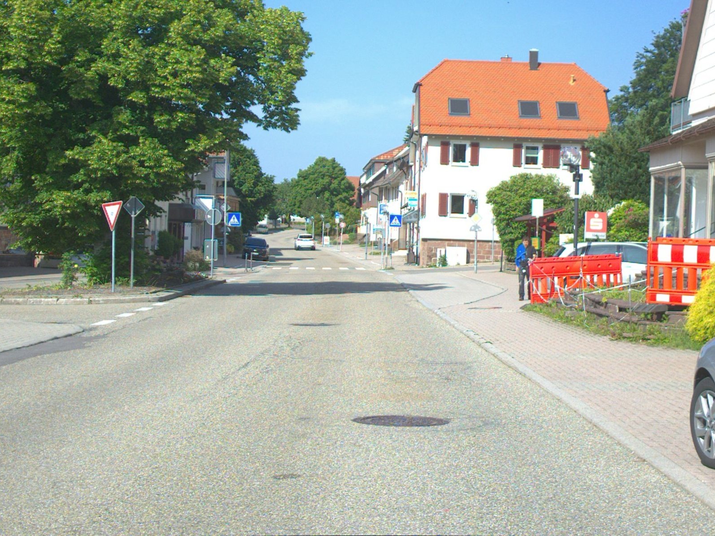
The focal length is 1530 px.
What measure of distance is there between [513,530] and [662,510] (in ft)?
3.69

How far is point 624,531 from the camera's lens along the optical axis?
8.22 meters

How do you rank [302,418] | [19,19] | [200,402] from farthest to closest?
[19,19]
[200,402]
[302,418]

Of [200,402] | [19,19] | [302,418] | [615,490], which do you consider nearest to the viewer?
[615,490]

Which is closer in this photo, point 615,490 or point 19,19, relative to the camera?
point 615,490

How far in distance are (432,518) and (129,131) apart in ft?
107

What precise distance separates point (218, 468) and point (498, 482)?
191 centimetres

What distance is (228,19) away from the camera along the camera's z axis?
134ft

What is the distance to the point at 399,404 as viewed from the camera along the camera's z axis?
14365 millimetres

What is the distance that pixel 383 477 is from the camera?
990cm

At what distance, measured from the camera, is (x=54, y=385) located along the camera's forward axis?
53.2 feet

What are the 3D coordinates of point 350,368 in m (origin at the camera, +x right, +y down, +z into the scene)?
(-0.09, 1.21, 18.63)

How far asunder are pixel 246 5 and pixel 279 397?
3058cm

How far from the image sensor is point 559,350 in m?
21.2

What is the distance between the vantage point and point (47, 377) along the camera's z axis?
1705 cm

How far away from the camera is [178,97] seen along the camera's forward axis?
39542 mm

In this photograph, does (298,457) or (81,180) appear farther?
(81,180)

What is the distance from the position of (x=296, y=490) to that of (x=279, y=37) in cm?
3378

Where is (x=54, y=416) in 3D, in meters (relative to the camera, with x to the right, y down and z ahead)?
(-2.63, 1.28, 13.28)

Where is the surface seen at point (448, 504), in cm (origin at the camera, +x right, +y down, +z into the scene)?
(53, 137, 891)

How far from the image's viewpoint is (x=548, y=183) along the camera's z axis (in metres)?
69.5

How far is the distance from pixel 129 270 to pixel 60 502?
3430 cm

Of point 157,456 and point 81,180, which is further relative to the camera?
point 81,180
